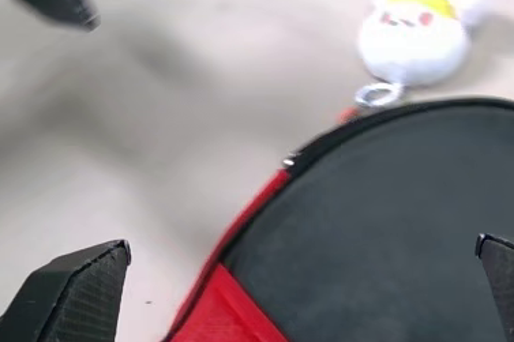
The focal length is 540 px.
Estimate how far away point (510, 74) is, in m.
0.271
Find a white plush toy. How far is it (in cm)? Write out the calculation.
Pixel: (427, 0)
Edges: (372, 1), (468, 43)
Size in pixels = √((468 - 372)² + (43 - 1)²) = 105 px
True size ≈ 5.6 cm
Distance from the camera = focal length · true size / size in pixels = 540 · 5.6 / 105 = 28.8 cm
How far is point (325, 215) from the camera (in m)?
0.232
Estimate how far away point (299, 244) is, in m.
0.228
